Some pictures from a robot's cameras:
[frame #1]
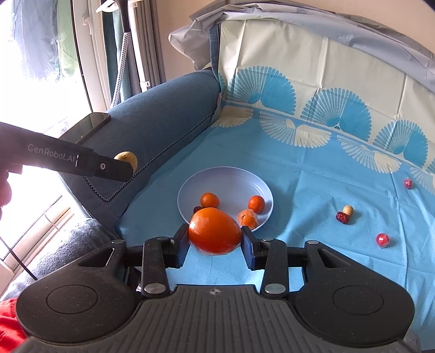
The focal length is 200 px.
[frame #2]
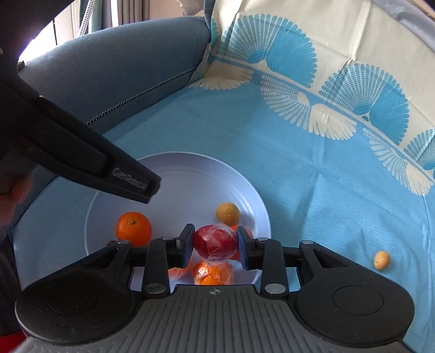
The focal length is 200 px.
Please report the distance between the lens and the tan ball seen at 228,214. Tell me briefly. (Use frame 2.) About 21.8 centimetres from the camera.
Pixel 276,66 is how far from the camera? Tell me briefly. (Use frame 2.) Roughly 43.9 centimetres from the viewpoint.
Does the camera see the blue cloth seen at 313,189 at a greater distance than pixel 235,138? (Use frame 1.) no
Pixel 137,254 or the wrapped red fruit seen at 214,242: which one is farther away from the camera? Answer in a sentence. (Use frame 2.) I think the wrapped red fruit seen at 214,242.
